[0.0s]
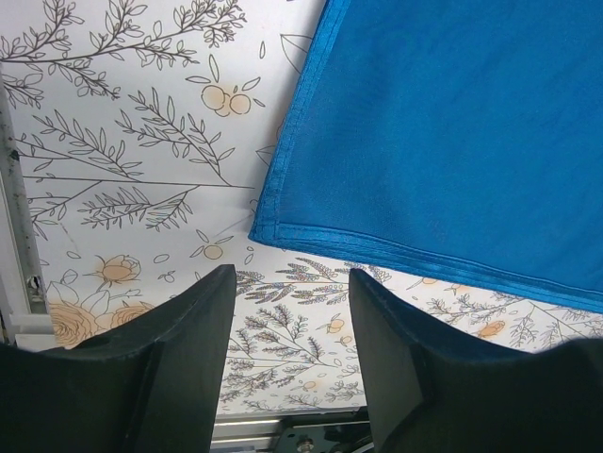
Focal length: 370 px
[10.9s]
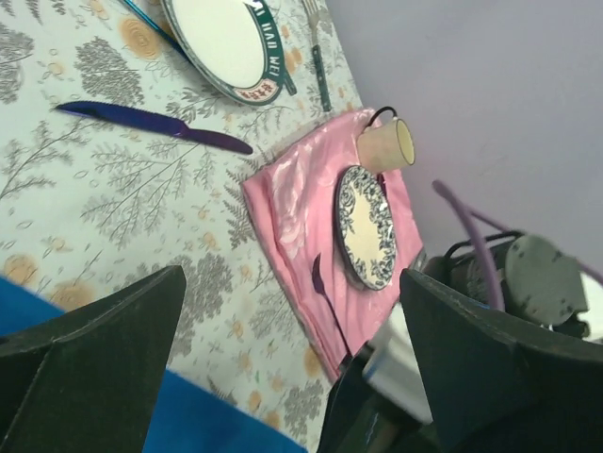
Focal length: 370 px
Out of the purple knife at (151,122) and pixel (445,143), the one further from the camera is pixel (445,143).
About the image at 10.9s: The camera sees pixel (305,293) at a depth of 47.4 centimetres.
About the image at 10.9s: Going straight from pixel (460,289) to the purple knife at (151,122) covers 29.6 centimetres.
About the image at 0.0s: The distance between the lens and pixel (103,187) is 15.6 centimetres.
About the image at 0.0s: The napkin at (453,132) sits 16.9 centimetres from the camera.
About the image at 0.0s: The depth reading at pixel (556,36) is 15.1 centimetres.
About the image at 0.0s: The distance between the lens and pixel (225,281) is 12.9 centimetres.
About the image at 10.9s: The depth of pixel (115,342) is 9.4 centimetres.
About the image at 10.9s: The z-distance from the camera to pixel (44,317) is 24.1 centimetres.
